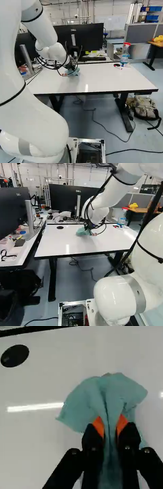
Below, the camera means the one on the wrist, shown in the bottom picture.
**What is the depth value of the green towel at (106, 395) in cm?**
16.3

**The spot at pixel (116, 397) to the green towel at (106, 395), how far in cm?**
1.3

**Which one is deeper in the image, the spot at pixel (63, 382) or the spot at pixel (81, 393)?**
spot at pixel (63, 382)

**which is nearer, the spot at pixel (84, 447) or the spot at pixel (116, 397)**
spot at pixel (84, 447)

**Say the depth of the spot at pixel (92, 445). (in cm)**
12.2

